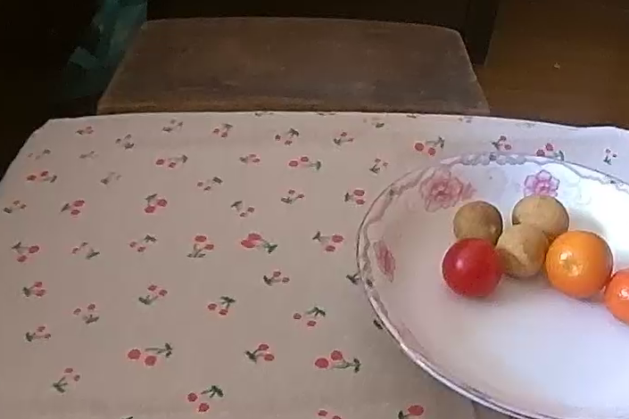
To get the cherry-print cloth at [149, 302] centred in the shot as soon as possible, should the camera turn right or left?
left
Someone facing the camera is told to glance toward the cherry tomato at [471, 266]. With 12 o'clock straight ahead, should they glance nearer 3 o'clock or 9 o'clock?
9 o'clock
